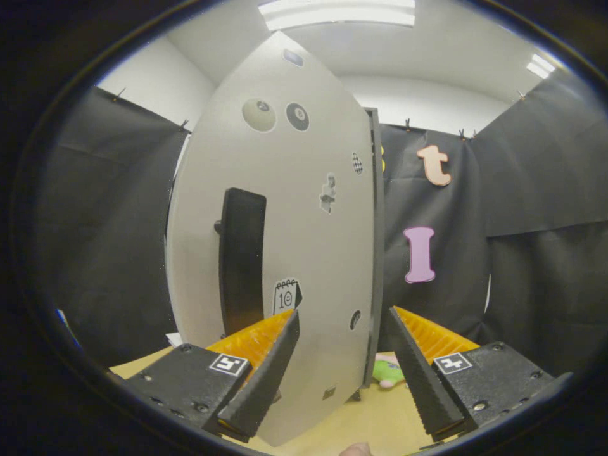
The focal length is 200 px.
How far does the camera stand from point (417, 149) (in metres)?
0.896

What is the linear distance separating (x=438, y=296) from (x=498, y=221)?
52.2cm

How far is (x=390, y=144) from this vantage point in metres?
0.930

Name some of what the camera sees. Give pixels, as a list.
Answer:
- white shoe cabinet door (306, 240)
- wooden tabletop (370, 418)

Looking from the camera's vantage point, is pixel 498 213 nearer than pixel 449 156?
Yes

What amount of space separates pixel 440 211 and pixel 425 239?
17.5 centimetres

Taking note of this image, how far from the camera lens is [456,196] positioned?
0.799m

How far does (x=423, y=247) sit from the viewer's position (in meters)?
0.823

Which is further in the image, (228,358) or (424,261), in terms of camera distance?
(424,261)

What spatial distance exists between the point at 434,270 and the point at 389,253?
9.76 inches

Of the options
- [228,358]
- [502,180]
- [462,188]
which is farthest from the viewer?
[462,188]

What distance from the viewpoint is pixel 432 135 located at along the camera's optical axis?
2.883 feet

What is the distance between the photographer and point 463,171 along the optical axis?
80.0 centimetres

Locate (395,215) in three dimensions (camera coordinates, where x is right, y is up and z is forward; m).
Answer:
(0.424, 0.071, 0.883)

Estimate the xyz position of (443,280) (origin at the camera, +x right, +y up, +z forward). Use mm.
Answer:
(646, -292, 769)

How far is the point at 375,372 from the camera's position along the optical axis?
18.01 inches

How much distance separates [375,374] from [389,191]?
898mm

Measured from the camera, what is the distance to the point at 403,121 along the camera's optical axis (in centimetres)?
100.3
